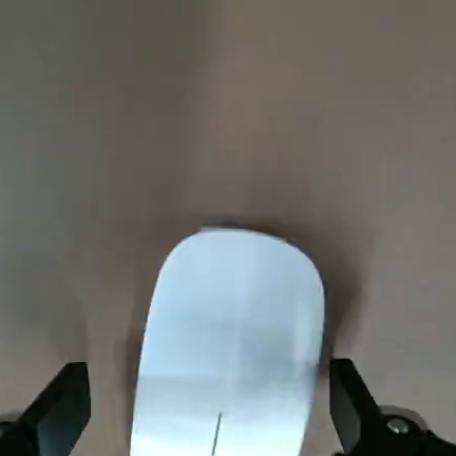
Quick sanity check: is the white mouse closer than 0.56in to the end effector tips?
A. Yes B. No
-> B
